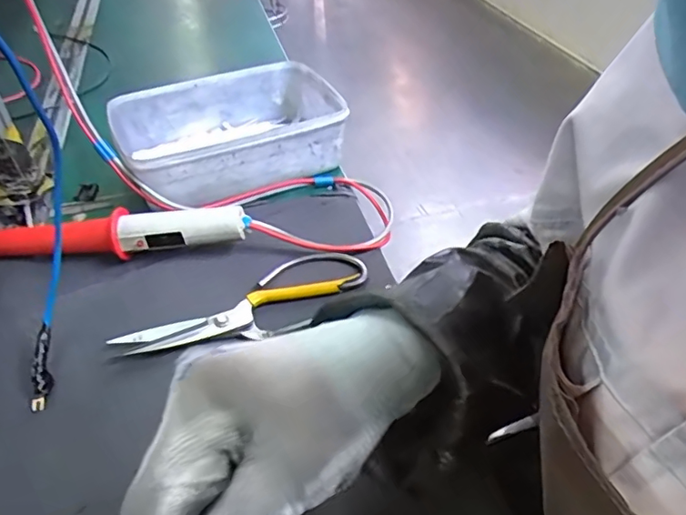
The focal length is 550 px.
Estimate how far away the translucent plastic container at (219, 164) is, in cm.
58.3
